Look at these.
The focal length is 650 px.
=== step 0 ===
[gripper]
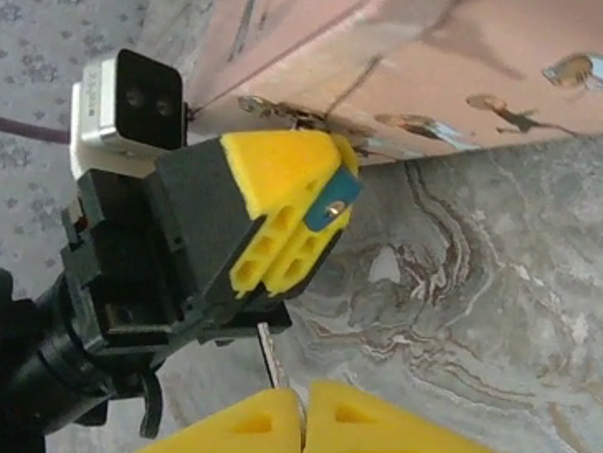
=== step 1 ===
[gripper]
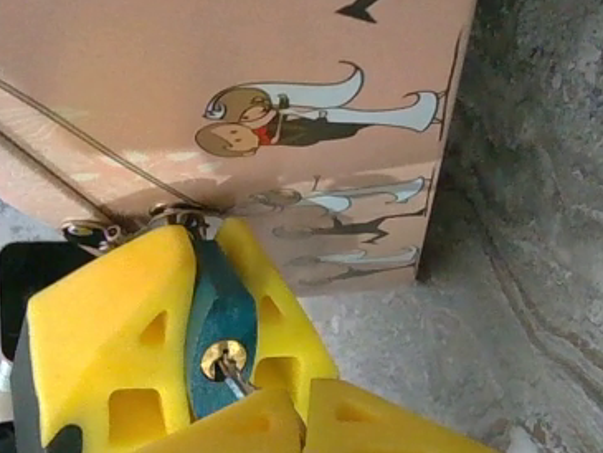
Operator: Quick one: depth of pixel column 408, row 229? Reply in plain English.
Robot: Relative to the camera, pixel column 408, row 229 sits at a depth of 17cm.
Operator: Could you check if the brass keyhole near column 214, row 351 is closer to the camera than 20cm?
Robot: yep
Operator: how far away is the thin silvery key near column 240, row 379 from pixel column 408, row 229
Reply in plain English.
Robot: The direct distance between pixel column 408, row 229 and the thin silvery key near column 240, row 379 works out to 7cm.
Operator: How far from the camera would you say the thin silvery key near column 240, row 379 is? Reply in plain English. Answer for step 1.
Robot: The thin silvery key near column 240, row 379 lies at roughly 12cm from the camera.
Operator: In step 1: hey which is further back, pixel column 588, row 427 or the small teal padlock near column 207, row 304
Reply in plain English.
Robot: Between pixel column 588, row 427 and the small teal padlock near column 207, row 304, the greater distance from the camera belongs to pixel column 588, row 427.
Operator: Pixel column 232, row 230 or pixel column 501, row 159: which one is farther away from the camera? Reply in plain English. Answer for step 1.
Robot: In terms of distance to the camera, between pixel column 232, row 230 and pixel column 501, row 159 the larger belongs to pixel column 501, row 159.
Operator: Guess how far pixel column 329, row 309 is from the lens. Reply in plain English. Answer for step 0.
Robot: Looking through the camera, pixel column 329, row 309 is about 33cm away.
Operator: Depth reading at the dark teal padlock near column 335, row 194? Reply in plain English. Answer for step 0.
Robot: The dark teal padlock near column 335, row 194 sits 23cm from the camera.
